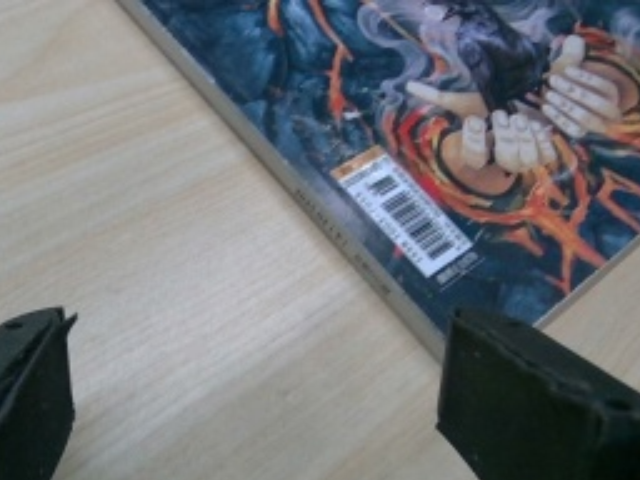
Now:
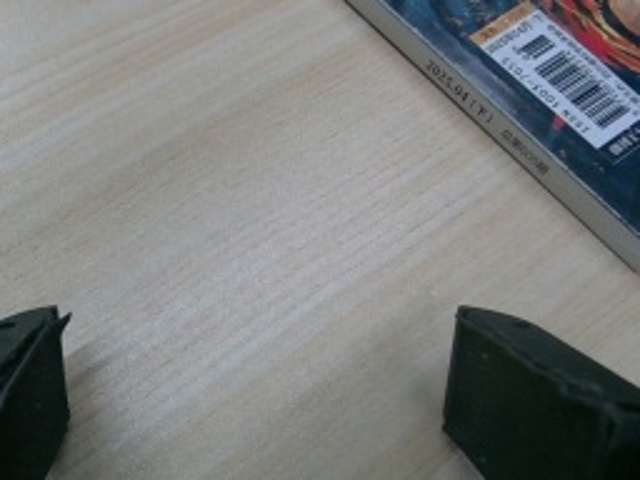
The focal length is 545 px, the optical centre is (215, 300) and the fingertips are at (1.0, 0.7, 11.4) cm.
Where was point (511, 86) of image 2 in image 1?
[361, 217]
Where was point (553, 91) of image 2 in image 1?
[395, 225]
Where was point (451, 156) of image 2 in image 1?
[311, 273]
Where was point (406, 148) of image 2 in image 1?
[273, 264]
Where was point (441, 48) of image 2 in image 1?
[306, 179]
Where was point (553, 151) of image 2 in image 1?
[393, 276]
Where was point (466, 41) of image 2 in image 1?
[327, 175]
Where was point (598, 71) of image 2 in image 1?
[431, 210]
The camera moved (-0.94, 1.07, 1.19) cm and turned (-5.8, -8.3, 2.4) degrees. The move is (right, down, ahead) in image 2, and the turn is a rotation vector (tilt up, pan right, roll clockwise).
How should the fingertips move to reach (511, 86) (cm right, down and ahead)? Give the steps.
Same point in image 1: (361, 217)
Lens distortion: small
Without the rotation = (361, 217) rotated by (5.8, 8.3, -2.4) degrees = (449, 145)
Disparity in x = 449 − 511 = -62 px
Pixels from centre = 449 − 215 = 234 px
Depth = (focal length × move right − pixels from centre × move ahead) / disparity = (545 × (-0.94) − 234 × 1.19) / (-62) = (-512.3 − 278.46) / (-62) = -790.76 / (-62) = 12.8 cm
Right of the camera ≈ 7.1 cm
Down from the camera ≈ -5.1 cm
From the fingertips = (right, down, depth) − fingertips = (7.1, -5.1, 12.8) − (1.0, 0.7, 11.4) = (6.1, -5.8, 1.4) cm
Would the fingertips close on that exact spot? no
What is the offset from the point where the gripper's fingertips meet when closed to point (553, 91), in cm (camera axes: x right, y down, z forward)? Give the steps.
Same point in image 1: (395, 225)
Lens distortion: small
Without the rotation = (395, 225) rotated by (5.8, 8.3, -2.4) degrees = (488, 151)
Disparity in x = 488 − 553 = -65 px
Pixels from centre = 488 − 215 = 273 px
Depth = (focal length × move right − pixels from centre × move ahead) / disparity = (545 × (-0.94) − 273 × 1.19) / (-65) = (-512.3 − 324.87) / (-65) = -837.17 / (-65) = 12.9 cm
Right of the camera = (x − centre x) × depth / focal length = (553 − 215) × 12.9 / 545 = 8.0 cm
Down from the camera = (y − centre y) × depth / focal length = (91 − 300) × 12.9 / 545 = -4.9 cm
From the fingertips = (right, down, depth) − fingertips = (8.0, -4.9, 12.9) − (1.0, 0.7, 11.4) = (7.0, -5.6, 1.5) cm
Would the fingertips close on that exact spot? no
